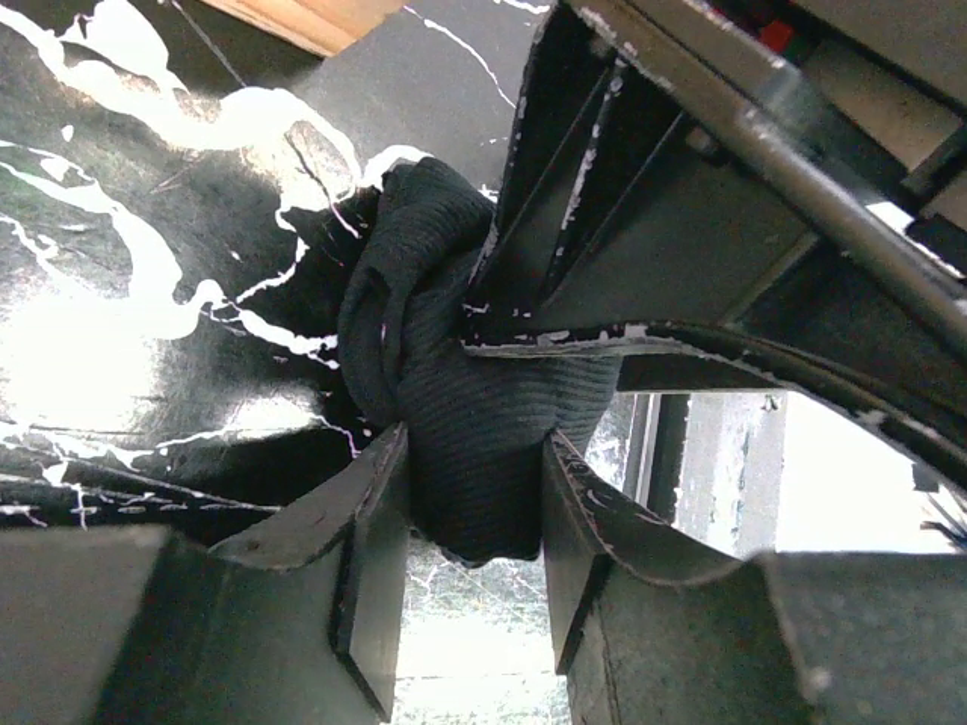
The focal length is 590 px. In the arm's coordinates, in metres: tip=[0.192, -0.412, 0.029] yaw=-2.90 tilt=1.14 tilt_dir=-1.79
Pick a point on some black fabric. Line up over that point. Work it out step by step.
Black fabric: pixel (478, 414)
Spot straight below the gripper: (478, 444)
Offset right in the picture ≈ -0.013 m
Offset up in the picture ≈ 0.007 m
Picture right, in the arm's axes = (cos(yaw), sin(yaw)) = (cos(-2.90), sin(-2.90)) = (-0.971, -0.239)
Picture up, in the arm's axes = (-sin(yaw), cos(yaw)) = (0.239, -0.971)
Move = offset right × picture right + offset up × picture up = -0.013 × (-0.971, -0.239) + 0.007 × (0.239, -0.971) = (0.014, -0.004) m
New position = tip + move = (0.192, -0.412) + (0.014, -0.004) = (0.206, -0.416) m
Distance to move = √(0.014² + (-0.004)²) = 0.015 m
Lined up before the move (within 0.02 m)? 0.015 < 0.02, so yes
